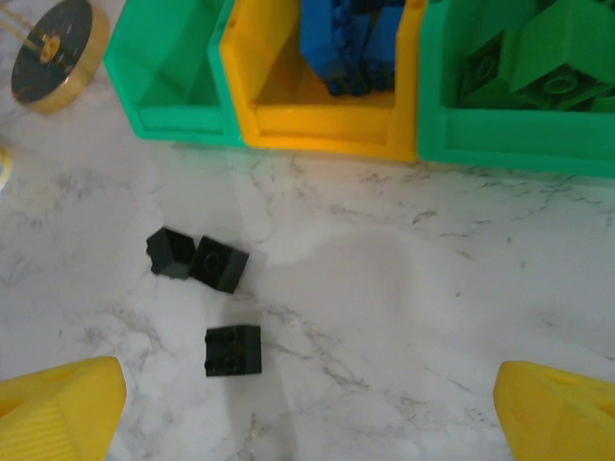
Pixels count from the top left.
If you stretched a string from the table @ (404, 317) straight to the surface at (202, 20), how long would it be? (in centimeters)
That's roughly 32.0 centimeters.
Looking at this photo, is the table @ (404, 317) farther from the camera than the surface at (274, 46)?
no
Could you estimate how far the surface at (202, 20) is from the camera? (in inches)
The camera is 13.8 inches from the surface at (202, 20).
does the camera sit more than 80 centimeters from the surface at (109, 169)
no
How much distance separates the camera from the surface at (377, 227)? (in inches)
Close to 9.5 inches.
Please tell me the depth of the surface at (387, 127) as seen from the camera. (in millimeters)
Somewhere near 206 millimeters.
